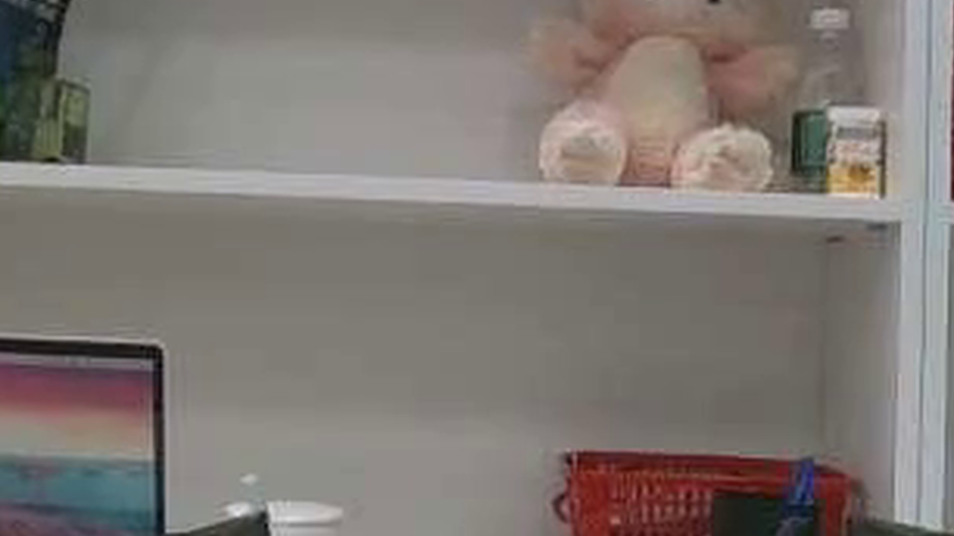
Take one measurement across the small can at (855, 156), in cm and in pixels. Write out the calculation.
Actual size ≈ 7.5 cm
Edges: (855, 107), (855, 197)
Apparent size = 197 - 107 = 90 px
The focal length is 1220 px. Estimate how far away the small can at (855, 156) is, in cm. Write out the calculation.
Depth = focal length × actual size / apparent size = 1220 × 7.5 / 90 = 101.7 cm
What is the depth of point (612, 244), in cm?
119.5
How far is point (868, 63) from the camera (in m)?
1.065
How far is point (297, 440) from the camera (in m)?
1.190
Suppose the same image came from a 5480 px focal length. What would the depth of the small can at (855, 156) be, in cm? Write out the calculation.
Depth = focal length × actual size / apparent size = 5480 × 7.5 / 90 = 456.7 cm
